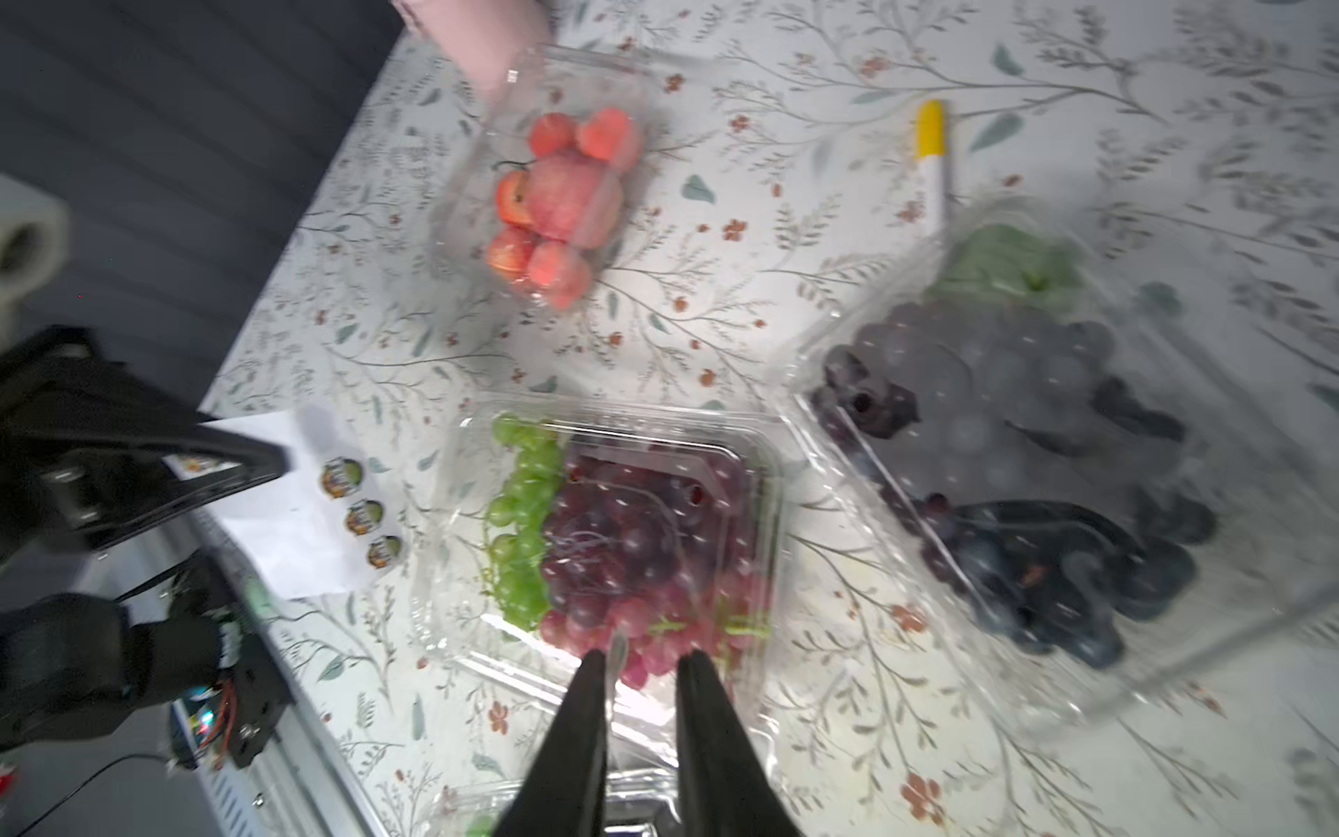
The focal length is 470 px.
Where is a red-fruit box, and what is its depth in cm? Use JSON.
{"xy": [527, 216], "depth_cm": 35.2}
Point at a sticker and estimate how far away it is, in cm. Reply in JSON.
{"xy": [383, 550], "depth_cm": 23.6}
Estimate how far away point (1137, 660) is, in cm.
15.9
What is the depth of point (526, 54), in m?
0.426
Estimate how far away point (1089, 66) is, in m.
0.264
